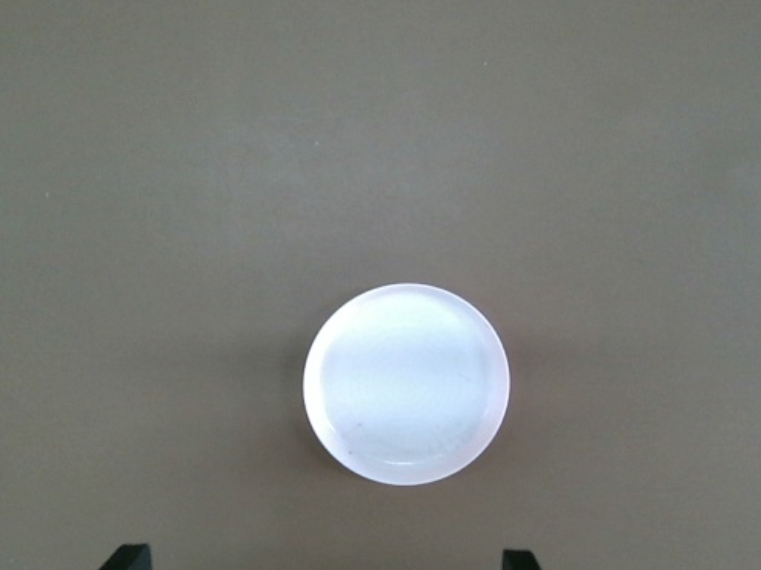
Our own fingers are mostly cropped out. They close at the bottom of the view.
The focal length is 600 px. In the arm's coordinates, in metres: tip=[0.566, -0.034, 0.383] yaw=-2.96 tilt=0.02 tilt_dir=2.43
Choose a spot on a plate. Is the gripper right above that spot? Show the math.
Plate: at (406, 378)
Spot straight below the gripper: (351, 358)
Gap right in the picture ≈ 0.050 m
Gap up in the picture ≈ -0.019 m
Picture right, in the arm's axes = (cos(yaw), sin(yaw)) = (cos(-2.96), sin(-2.96)) = (-0.984, -0.181)
Picture up, in the arm's axes = (-sin(yaw), cos(yaw)) = (0.181, -0.984)
Move = gap right × picture right + gap up × picture up = 0.050 × (-0.984, -0.181) + (-0.019) × (0.181, -0.984) = (-0.053, 0.010) m
New position = tip + move = (0.566, -0.034) + (-0.053, 0.010) = (0.513, -0.024) m
Length of the move = √((-0.053)² + 0.010²) = 0.054 m
Lined up (within 0.02 m)? 0.054 ≥ 0.02, so no
